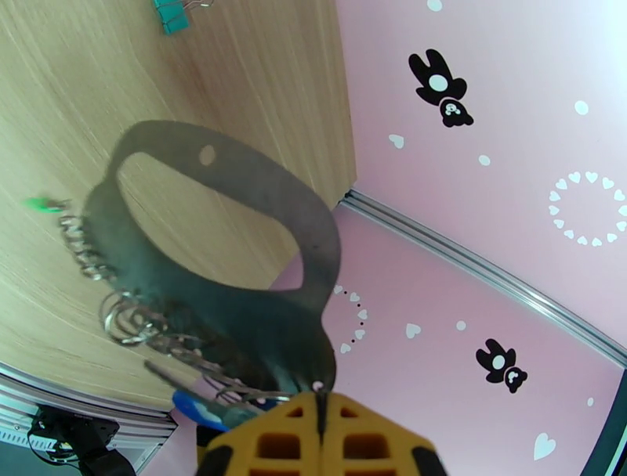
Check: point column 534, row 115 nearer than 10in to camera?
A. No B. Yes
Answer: A.
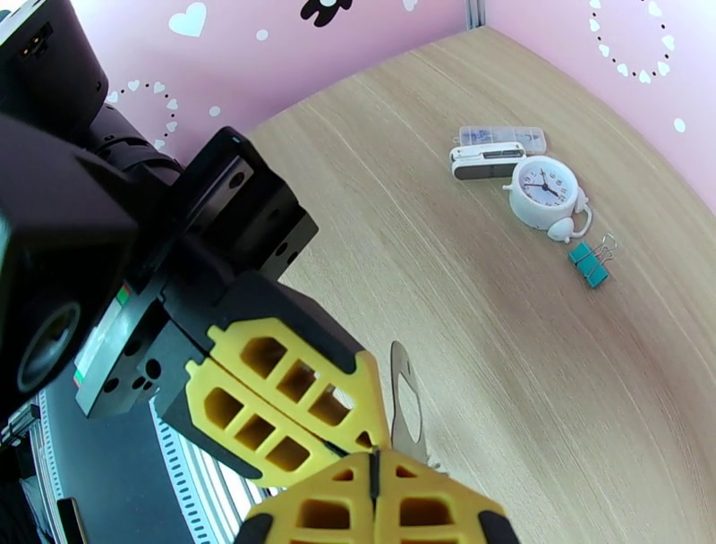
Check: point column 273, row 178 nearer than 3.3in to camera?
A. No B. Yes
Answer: A.
